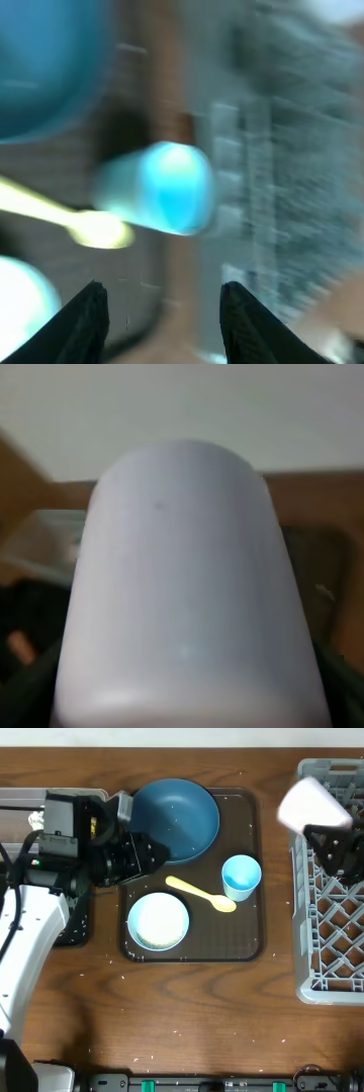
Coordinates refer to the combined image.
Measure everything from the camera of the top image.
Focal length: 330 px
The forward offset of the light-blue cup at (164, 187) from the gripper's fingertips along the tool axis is 21.2 centimetres.
